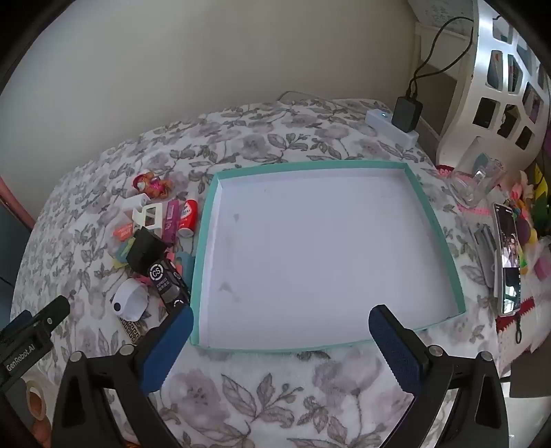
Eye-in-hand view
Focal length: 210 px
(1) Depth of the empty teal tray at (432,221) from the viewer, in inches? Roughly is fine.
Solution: About 9in.
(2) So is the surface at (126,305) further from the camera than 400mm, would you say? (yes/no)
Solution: No.
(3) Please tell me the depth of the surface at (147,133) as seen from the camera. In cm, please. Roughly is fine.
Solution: About 47cm.
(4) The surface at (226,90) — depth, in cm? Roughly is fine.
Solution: About 45cm.
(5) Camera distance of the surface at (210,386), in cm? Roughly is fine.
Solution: About 18cm.
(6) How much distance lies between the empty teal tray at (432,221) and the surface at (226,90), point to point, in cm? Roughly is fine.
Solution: About 56cm.
